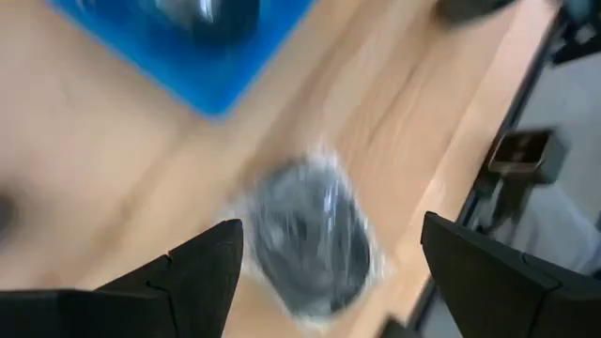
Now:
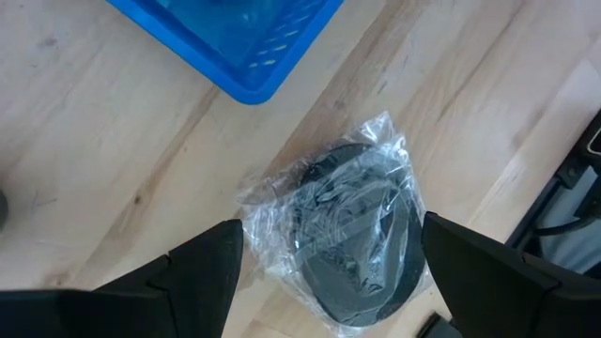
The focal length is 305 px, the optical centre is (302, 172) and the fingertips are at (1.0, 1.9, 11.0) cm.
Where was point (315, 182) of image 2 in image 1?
[270, 194]
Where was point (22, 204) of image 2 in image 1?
[26, 212]
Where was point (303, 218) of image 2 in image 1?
[263, 224]
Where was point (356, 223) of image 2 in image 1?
[307, 229]
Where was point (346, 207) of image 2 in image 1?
[298, 215]
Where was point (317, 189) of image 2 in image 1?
[273, 200]
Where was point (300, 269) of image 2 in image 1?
[263, 270]
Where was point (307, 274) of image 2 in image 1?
[269, 272]
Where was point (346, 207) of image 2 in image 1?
[297, 214]
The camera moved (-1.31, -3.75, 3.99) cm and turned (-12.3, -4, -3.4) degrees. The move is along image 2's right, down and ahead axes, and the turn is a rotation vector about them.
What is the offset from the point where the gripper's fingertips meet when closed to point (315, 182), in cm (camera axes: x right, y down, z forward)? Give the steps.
Match in image 1: (270, 194)
Lens distortion: small
Corrected for the turn = (270, 194) rotated by (12.3, 4, 3.4) degrees = (292, 127)
Parallax in y = 127 - 182 = -55 px
Pixels from centre = 127 - 172 = -45 px
Depth = (focal length * move down - pixels from centre * move ahead) / parallax = (305 * (-3.75) - (-45) * 3.99) / (-55) = (-1143.75 - (-179.55)) / (-55) = -964.2 / (-55) = 17.5 cm
Right of the camera = (x - centre x) * depth / focal length = (315 - 302) * 17.5 / 305 = 0.7 cm
Down from the camera = (y - centre y) * depth / focal length = (182 - 172) * 17.5 / 305 = 0.6 cm
From the fingertips = (right, down, depth) - fingertips = (0.7, 0.6, 17.5) - (1.0, 1.9, 11.0) = (-0.3, -1.3, 6.5) cm
Would the fingertips close on that exact spot? no
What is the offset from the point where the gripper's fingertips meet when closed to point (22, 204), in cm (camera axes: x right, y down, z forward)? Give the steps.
Match in image 1: (26, 212)
Lens distortion: small
Corrected for the turn = (26, 212) rotated by (12.3, 4, 3.4) degrees = (62, 131)
Parallax in y = 131 - 204 = -73 px
Pixels from centre = 131 - 172 = -41 px
Depth = (focal length * move down - pixels from centre * move ahead) / parallax = (305 * (-3.75) - (-41) * 3.99) / (-73) = (-1143.75 - (-163.59)) / (-73) = -980.16 / (-73) = 13.4 cm
Right of the camera ≈ -12.5 cm
Down from the camera ≈ 1.4 cm
From the fingertips = (right, down, depth) - fingertips = (-12.5, 1.4, 13.4) - (1.0, 1.9, 11.0) = (-13.5, -0.5, 2.4) cm
Would the fingertips close on that exact spot? no
